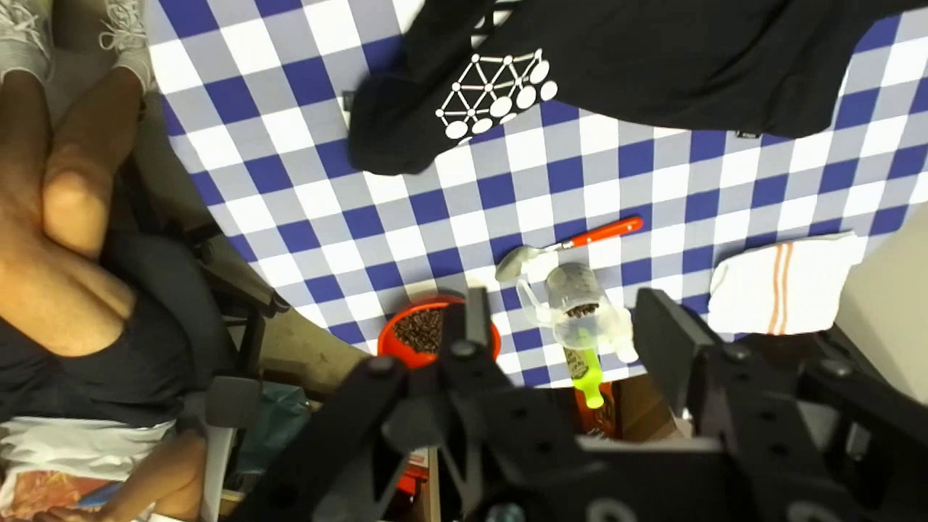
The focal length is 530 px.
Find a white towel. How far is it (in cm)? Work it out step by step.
Location: (778, 283)
Opposite edges: (710, 298), (844, 280)
Span in pixels = √((844 − 710)² + (298 − 280)²) = 135 px
Actual span ≈ 17.7 cm
Depth = focal length × actual span / span in pixels = 530 × 17.7 / 135 = 69.5 cm
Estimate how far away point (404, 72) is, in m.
0.502
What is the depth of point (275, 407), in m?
1.837
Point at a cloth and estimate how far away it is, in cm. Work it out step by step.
Location: (739, 69)
Opposite edges: (357, 91), (852, 50)
Span in pixels = √((852 − 357)² + (91 − 50)²) = 497 px
Actual span ≈ 45.4 cm
Depth = focal length × actual span / span in pixels = 530 × 45.4 / 497 = 48.4 cm
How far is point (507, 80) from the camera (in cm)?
49.1
